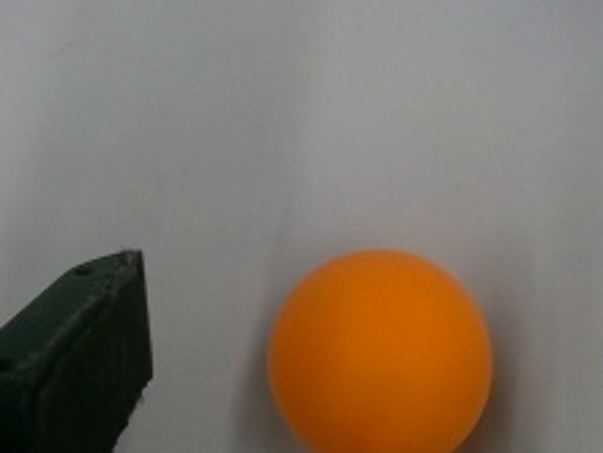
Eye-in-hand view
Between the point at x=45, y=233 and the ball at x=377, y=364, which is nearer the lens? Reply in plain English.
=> Checking the ball at x=377, y=364 against the point at x=45, y=233, the one with less depth is the ball at x=377, y=364.
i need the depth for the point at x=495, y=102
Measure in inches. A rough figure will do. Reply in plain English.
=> The point at x=495, y=102 sits 6 inches from the camera.
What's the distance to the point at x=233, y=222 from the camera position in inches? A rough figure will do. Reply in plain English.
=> From the viewpoint of this photo, the point at x=233, y=222 is 6 inches away.
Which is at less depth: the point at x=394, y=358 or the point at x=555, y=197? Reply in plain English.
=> Of the point at x=394, y=358 and the point at x=555, y=197, the shallower in depth is the point at x=394, y=358.
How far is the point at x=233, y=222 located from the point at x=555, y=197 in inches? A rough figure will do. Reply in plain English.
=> The vector from the point at x=233, y=222 to the point at x=555, y=197 has a length of 3 inches.
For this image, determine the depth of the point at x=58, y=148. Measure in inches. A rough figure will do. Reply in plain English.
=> The range from the camera to the point at x=58, y=148 is 6 inches.
